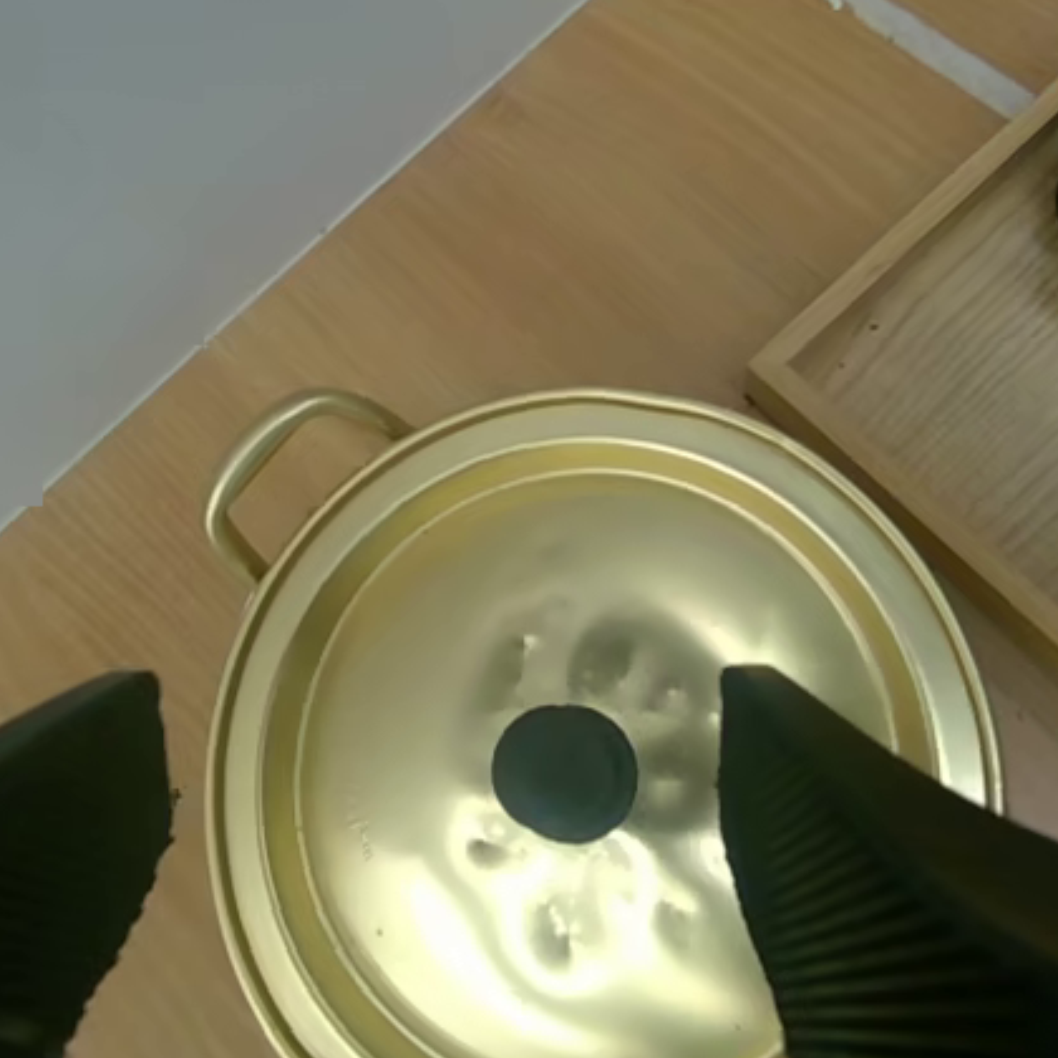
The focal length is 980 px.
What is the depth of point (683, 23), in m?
0.345
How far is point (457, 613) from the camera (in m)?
0.222
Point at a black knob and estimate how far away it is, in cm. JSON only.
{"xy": [563, 774], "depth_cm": 18.4}
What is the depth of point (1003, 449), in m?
0.274
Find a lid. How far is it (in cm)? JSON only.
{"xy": [479, 618], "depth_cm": 22.0}
